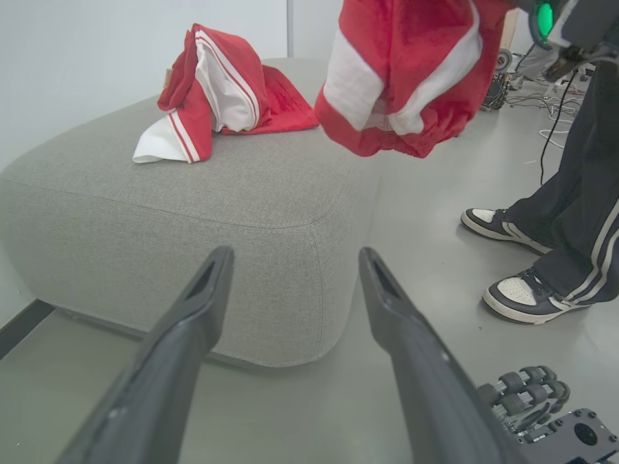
closest between the point at (95, 292) and the point at (184, 223) ... the point at (184, 223)
camera range to the point at (29, 410) ... 45 centimetres
camera-nearest of the point at (166, 16) and the point at (2, 160) ... the point at (2, 160)
viewer distance to the point at (50, 328) ... 57 centimetres
the point at (554, 243) depth (from camera) ... 76 centimetres
